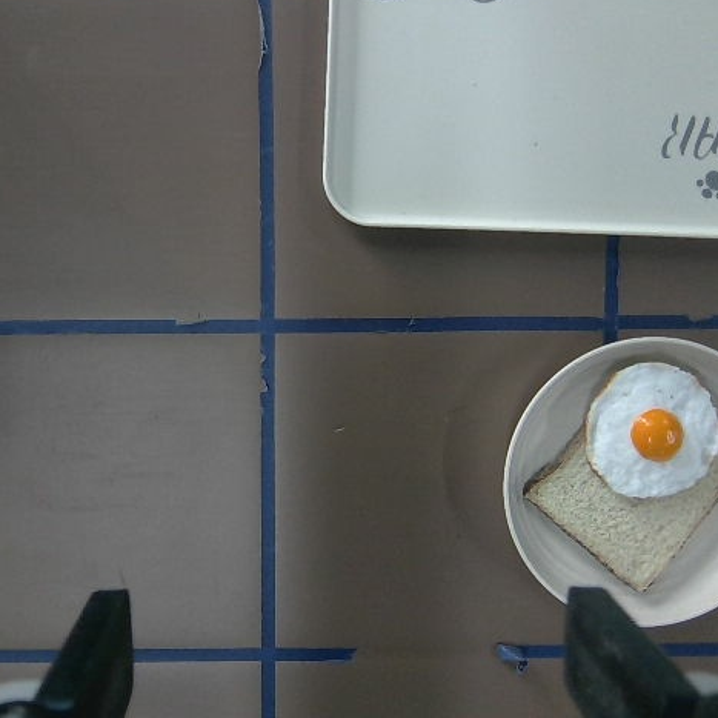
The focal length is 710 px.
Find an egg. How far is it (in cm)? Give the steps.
Position in the image: (654, 425)
Edges: (654, 363), (654, 495)
Apparent size = 495 − 363 = 132 px
Actual size ≈ 9.0 cm
Distance from the camera = focal length × actual size / apparent size = 710 × 9.0 / 132 = 48.4 cm
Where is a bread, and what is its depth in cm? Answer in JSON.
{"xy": [632, 534], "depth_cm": 49.2}
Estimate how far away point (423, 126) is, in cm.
49.0
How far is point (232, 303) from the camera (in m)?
0.501
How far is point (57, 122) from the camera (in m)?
0.491
